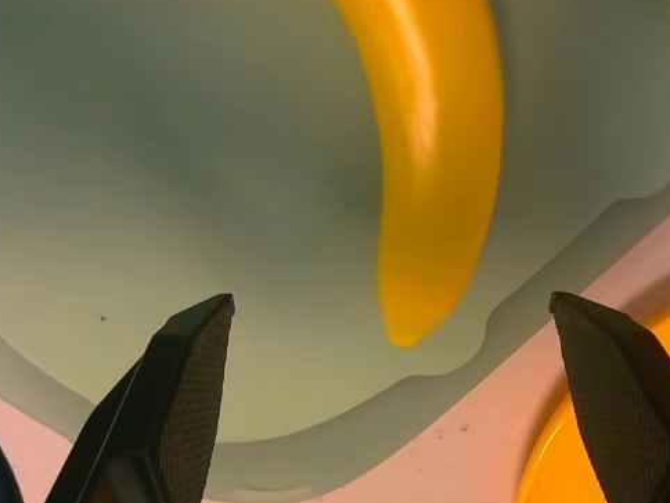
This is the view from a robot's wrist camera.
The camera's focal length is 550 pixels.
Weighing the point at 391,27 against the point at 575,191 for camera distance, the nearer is the point at 391,27.
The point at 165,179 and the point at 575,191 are 14.1 cm apart.
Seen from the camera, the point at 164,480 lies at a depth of 7.9 cm.
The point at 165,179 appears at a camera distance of 17.5 cm.
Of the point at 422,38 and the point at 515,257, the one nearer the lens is the point at 422,38.
